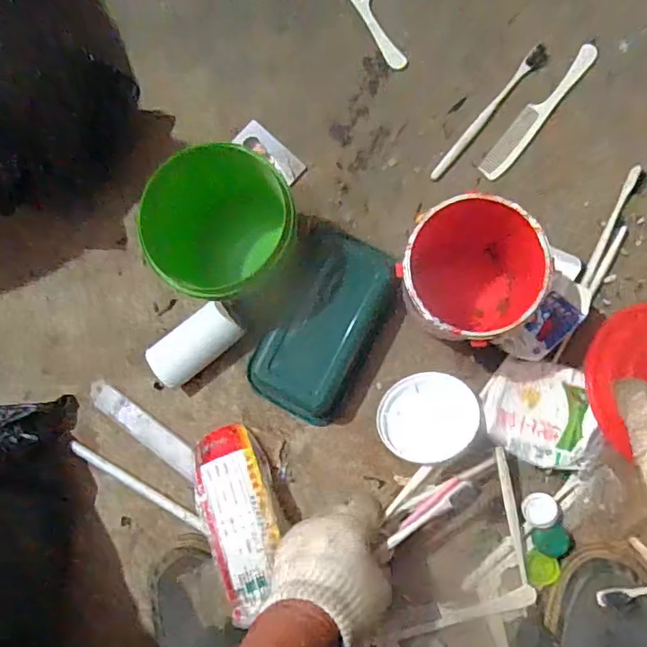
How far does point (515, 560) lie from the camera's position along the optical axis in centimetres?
51.0

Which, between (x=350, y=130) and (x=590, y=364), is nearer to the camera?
(x=590, y=364)

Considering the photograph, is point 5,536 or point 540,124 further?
point 540,124

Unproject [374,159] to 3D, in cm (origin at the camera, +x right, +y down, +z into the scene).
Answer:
(5.2, -16.8, 55.8)

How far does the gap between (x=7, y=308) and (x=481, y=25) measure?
1.871ft

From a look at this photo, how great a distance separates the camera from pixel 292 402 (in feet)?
1.69

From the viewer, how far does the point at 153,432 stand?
0.55 m

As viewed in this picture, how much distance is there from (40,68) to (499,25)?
45.8cm

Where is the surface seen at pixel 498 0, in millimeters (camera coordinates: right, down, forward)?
(177, -327, 550)

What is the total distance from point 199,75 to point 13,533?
471 mm

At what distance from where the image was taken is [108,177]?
0.57m

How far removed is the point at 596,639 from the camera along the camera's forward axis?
45.7 cm

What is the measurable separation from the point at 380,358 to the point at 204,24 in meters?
0.38

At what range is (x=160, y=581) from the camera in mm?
508

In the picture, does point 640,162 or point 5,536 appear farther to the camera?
point 640,162

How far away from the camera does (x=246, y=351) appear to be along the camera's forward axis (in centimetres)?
55.9

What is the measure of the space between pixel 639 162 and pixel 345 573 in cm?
47.0

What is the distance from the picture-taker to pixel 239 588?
0.47m

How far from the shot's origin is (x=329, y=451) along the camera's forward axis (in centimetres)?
54.3

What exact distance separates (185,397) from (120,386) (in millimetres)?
70

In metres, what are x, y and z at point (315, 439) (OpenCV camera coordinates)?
(-0.008, 0.117, 0.545)
